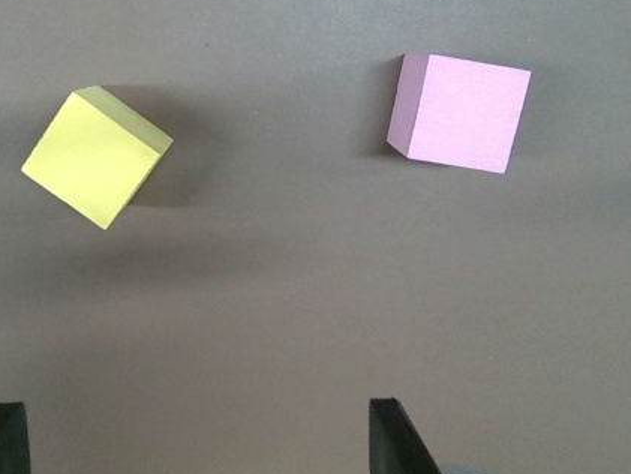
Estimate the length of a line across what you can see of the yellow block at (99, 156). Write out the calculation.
Actual size ≈ 6.4 cm
Endpoints: (51, 122), (140, 186)
Size in pixels = √((140 − 51)² + (186 − 122)²) = 110 px
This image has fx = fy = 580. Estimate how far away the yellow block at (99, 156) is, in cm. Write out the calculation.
Depth = focal length × actual size / size in pixels = 580 × 6.4 / 110 = 33.7 cm
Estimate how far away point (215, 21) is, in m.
0.38
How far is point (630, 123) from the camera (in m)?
0.39
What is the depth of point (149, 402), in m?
0.45
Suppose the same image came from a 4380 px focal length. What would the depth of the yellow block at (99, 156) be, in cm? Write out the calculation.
Depth = focal length × actual size / size in pixels = 4380 × 6.4 / 110 = 254.8 cm
